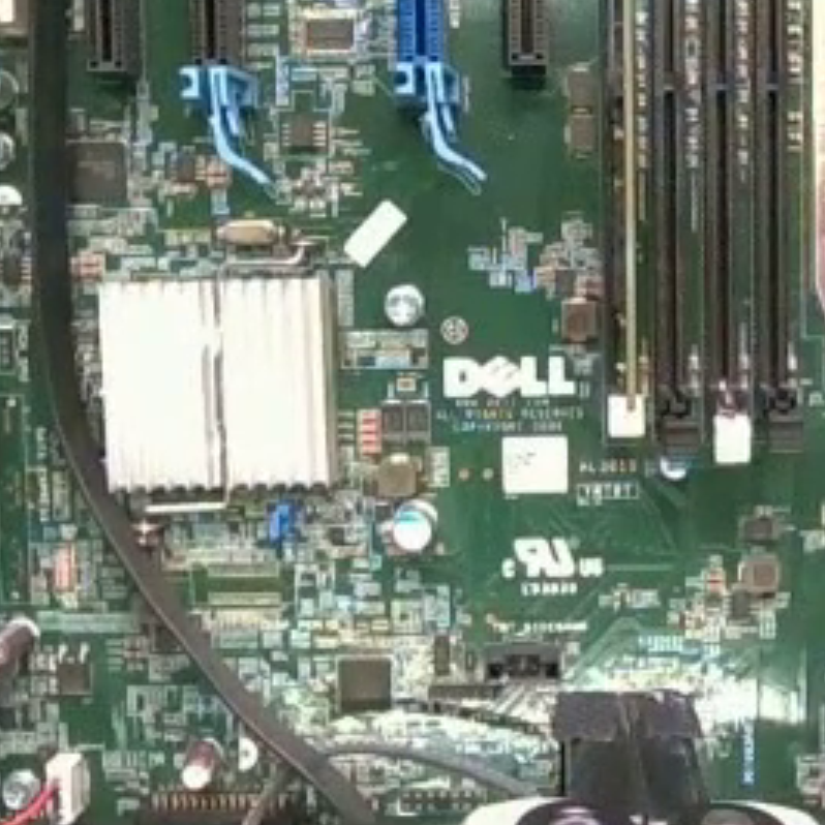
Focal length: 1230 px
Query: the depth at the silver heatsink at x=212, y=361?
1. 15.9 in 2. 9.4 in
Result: 2. 9.4 in
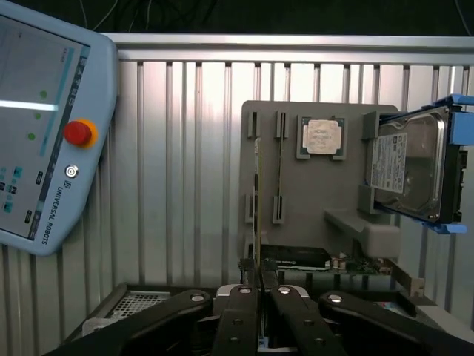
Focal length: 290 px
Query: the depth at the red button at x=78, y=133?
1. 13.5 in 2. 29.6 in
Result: 1. 13.5 in
